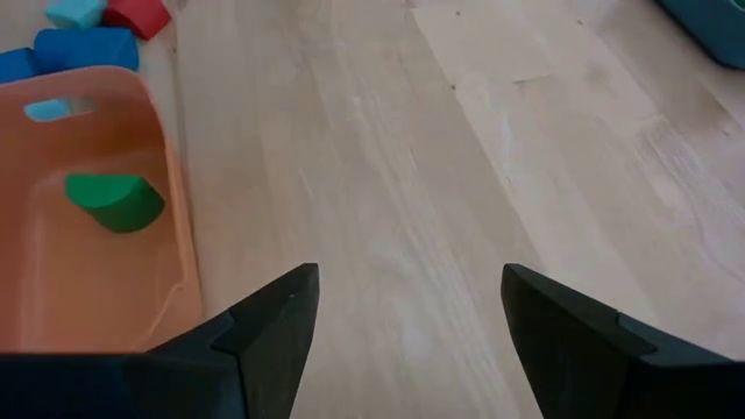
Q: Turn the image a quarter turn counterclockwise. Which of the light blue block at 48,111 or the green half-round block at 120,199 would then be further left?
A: the light blue block
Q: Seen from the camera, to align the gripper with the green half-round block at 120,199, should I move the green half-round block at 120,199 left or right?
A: right
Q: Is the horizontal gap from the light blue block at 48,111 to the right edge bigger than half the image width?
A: yes
